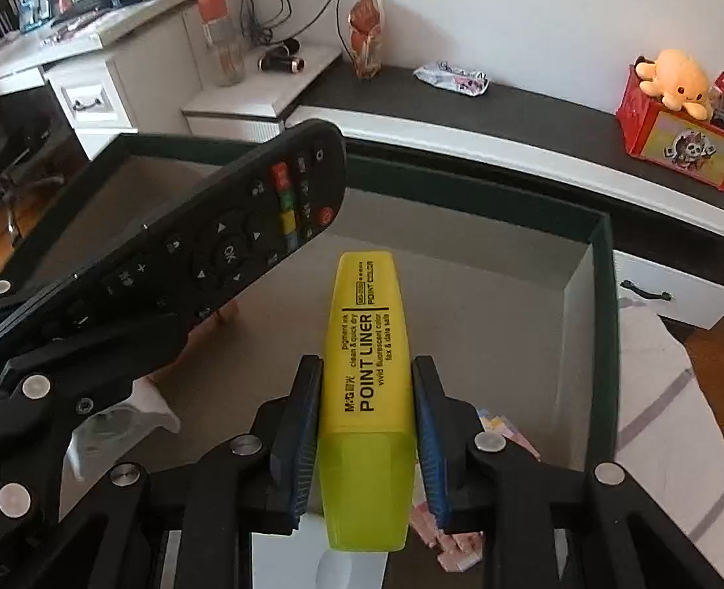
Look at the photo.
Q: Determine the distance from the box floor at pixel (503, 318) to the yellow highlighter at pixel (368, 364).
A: 10.1 centimetres.
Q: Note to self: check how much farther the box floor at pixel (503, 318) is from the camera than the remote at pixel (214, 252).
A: 7.8 centimetres.
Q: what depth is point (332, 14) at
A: 92.0 centimetres.
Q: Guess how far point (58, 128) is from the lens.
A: 146.4 centimetres.
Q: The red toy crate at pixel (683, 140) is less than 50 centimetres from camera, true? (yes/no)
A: No.
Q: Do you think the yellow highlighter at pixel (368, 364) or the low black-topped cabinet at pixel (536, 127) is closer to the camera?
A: The yellow highlighter.
